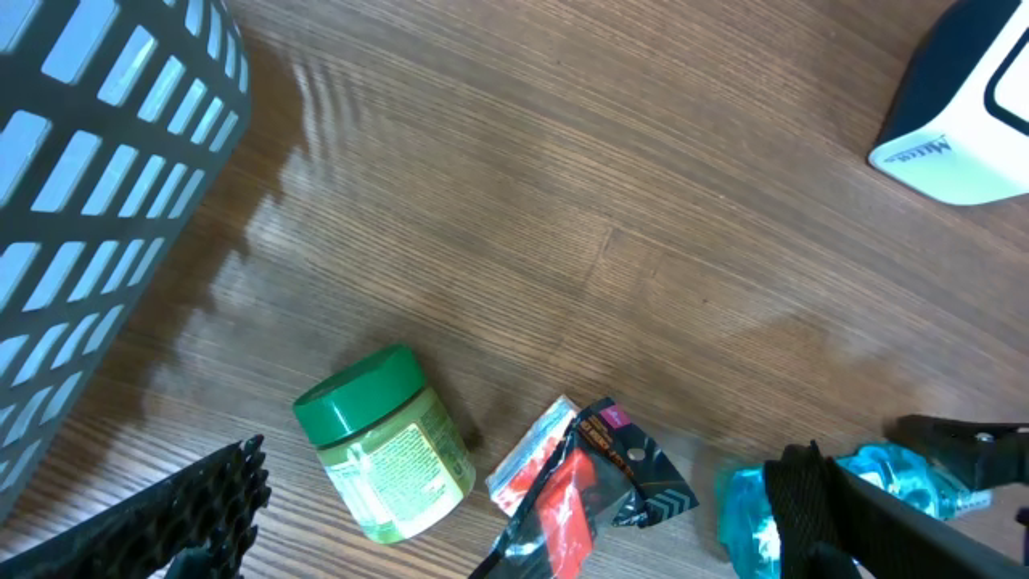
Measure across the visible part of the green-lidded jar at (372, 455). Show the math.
Physical span: about 6.3 cm
Edges: (331, 480), (445, 414)
Span in the image = sqrt((445 - 331)^2 + (480 - 414)^2) = 132 px
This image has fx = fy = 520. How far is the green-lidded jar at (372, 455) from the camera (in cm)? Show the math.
Depth = focal length * physical span / span in the image = 520 * 6.3 / 132 = 24.8 cm
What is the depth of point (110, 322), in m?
0.24
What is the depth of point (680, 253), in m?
0.33
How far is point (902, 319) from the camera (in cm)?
36.2
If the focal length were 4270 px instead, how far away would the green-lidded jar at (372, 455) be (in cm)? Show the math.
Depth = focal length * physical span / span in the image = 4270 * 6.3 / 132 = 203.8 cm
